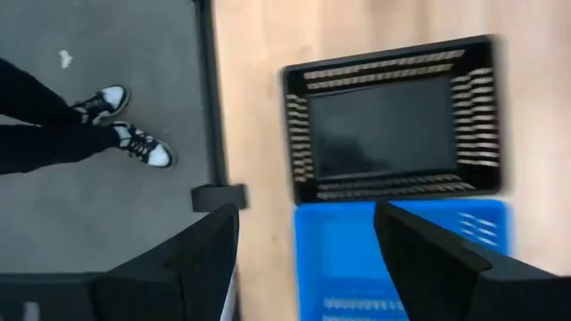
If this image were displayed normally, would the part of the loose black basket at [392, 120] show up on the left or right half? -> right
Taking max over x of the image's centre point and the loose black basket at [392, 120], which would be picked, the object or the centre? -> the object
